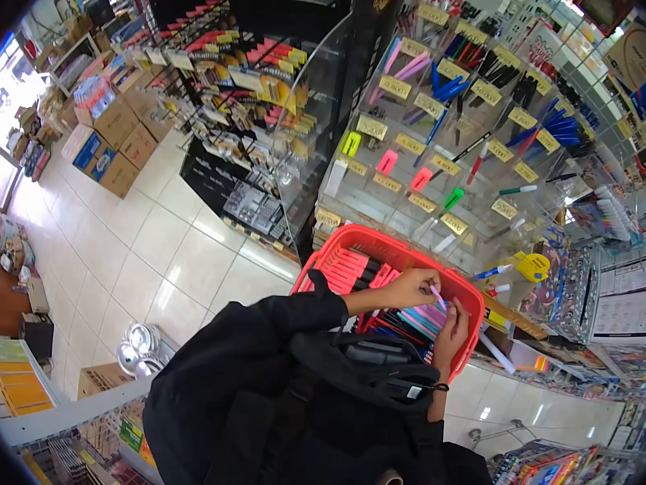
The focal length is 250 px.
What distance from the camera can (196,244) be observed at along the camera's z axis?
4.580 feet

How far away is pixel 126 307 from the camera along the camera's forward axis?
1.263 meters

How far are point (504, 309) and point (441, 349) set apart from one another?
22.6 centimetres

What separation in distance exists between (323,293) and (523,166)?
0.432 metres

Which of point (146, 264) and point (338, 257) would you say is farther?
point (146, 264)

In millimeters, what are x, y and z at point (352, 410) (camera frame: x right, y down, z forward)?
(33, 204, 251)

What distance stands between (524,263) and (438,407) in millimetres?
367

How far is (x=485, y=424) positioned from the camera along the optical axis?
3.743ft

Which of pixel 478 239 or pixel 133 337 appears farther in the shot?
pixel 133 337

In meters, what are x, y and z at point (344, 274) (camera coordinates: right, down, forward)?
(0.050, 0.076, 0.588)

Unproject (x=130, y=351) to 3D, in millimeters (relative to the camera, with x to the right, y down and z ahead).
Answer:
(-1112, 620, 1006)

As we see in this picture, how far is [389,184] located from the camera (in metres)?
0.437

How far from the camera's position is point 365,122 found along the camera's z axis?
388 mm

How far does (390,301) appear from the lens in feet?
1.388

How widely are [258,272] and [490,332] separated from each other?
134.6 centimetres

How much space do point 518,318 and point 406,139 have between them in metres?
0.544

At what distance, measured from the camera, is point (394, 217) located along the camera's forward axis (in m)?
0.531

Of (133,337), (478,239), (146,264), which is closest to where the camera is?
(478,239)

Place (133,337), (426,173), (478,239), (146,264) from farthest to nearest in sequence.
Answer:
(146,264) → (133,337) → (478,239) → (426,173)

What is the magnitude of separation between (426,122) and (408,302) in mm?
340

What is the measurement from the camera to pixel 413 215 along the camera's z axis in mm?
504

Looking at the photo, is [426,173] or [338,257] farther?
[338,257]

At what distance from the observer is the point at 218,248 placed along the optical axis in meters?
1.407
